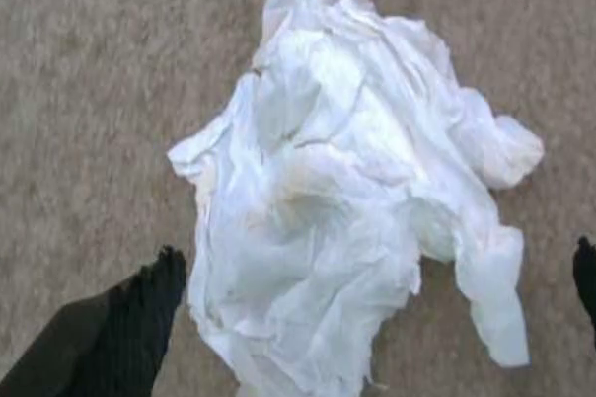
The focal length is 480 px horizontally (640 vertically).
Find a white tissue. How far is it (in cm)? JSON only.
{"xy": [347, 160], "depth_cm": 13.2}
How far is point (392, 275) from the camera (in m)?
0.130
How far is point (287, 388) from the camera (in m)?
0.140
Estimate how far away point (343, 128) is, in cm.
13.3
